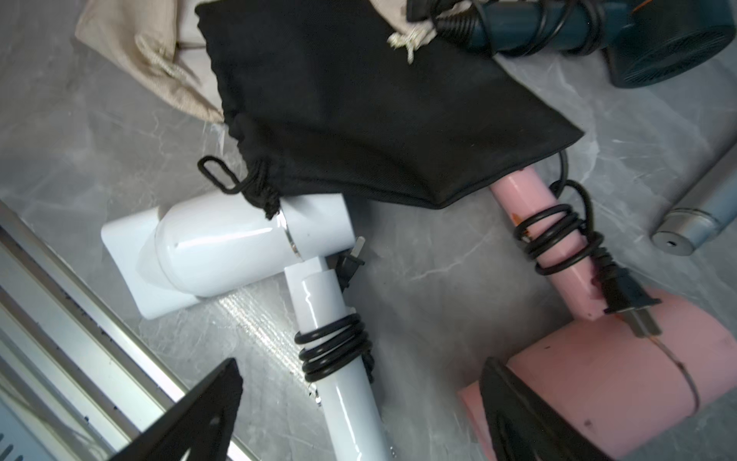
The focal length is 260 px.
Q1. What's the distance to pixel <640, 400> from the camera position?
A1. 5.8 in

Q2. How far into the scene is pixel <161, 239>, counting from the camera?
A2. 6.3 in

Q3. I'd like the distance from the camera to pixel <537, 369>.
A3. 6.6 in

